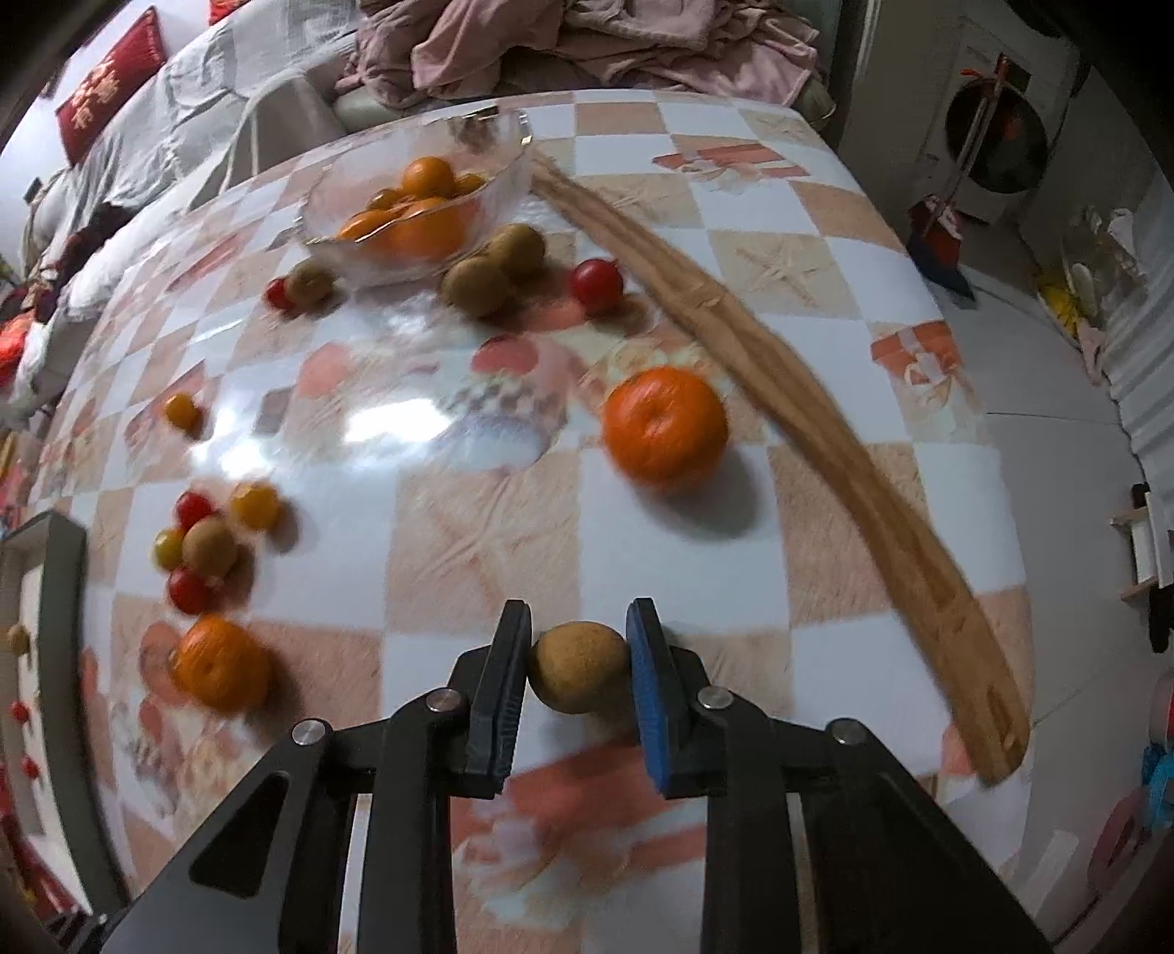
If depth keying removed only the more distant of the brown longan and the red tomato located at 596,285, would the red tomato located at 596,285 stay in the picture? no
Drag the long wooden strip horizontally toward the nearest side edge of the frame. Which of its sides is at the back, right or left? left
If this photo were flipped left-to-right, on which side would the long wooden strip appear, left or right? left
